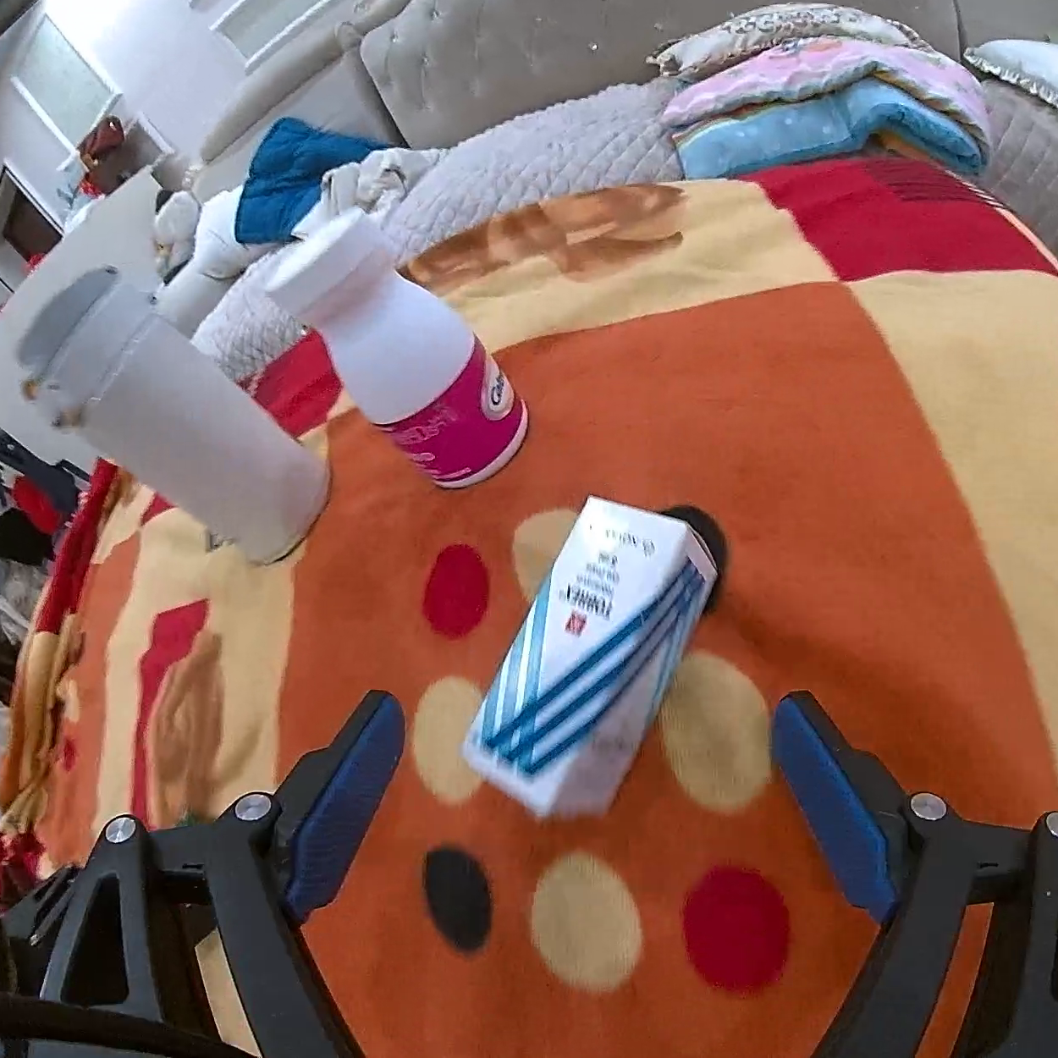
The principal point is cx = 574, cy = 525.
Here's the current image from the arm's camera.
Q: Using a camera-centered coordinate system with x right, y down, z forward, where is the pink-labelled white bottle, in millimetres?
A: (-53, -63, 154)
